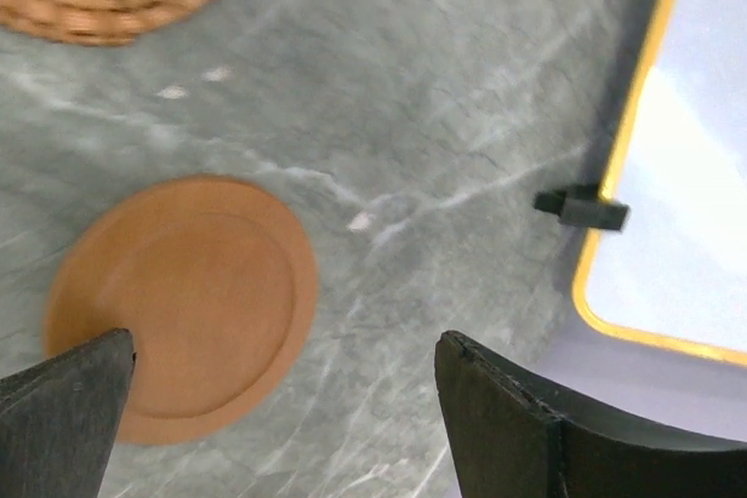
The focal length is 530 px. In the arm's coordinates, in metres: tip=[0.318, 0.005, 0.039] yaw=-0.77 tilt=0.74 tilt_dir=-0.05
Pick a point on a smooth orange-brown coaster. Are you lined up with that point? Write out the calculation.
Smooth orange-brown coaster: pixel (190, 269)
Where the gripper would land, going straight down: (235, 305)
Error right in the image ≈ -0.014 m
Error up in the image ≈ 0.016 m
Image right, in the arm's axes = (cos(yaw), sin(yaw)) = (cos(-0.77), sin(-0.77)) = (0.718, -0.696)
Image up, in the arm's axes = (-sin(yaw), cos(yaw)) = (0.696, 0.718)
Move = error right × image right + error up × image up = -0.014 × (0.718, -0.696) + 0.016 × (0.696, 0.718) = (0.001, 0.021) m
New position = tip + move = (0.318, 0.005) + (0.001, 0.021) = (0.319, 0.026) m
Length of the move = √(0.001² + 0.021²) = 0.021 m
Lined up (within 0.02 m)? 0.021 ≥ 0.02, so no
